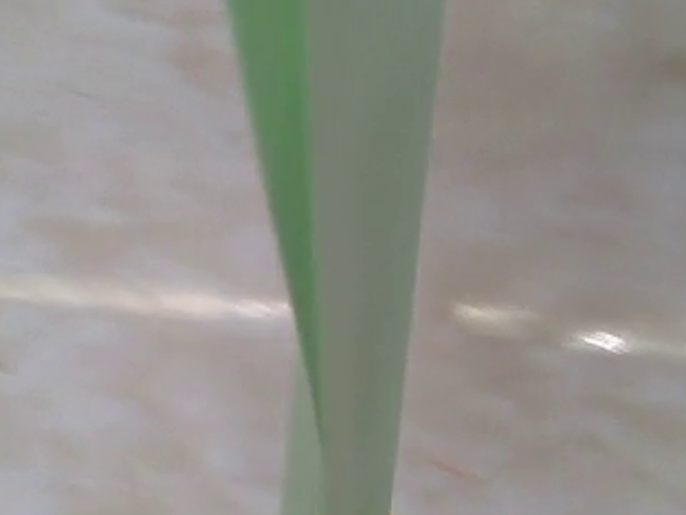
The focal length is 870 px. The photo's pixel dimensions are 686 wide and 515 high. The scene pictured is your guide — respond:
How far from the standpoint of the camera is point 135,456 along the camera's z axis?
0.777 feet

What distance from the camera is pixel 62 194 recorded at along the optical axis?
0.784 feet

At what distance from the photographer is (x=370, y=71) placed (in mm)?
241

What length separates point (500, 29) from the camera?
234 millimetres

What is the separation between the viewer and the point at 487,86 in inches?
9.20

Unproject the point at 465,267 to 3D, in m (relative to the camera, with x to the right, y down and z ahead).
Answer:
(0.033, 0.003, 0.233)

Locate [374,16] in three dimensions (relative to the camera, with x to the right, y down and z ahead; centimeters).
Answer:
(0.9, -6.7, 24.0)

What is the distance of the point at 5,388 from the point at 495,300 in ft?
0.448

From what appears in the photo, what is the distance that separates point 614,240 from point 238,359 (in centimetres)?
10.6

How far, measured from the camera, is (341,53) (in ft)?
0.793

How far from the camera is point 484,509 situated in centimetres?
23.2

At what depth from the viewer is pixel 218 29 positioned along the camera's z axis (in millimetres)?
237

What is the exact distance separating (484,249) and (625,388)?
0.053 meters

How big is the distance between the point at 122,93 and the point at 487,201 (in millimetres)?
104

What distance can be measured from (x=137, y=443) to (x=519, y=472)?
0.104 metres

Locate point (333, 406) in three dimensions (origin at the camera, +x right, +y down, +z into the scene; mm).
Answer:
(-3, 42, 244)

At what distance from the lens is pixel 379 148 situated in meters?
0.241

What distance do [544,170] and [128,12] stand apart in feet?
0.401
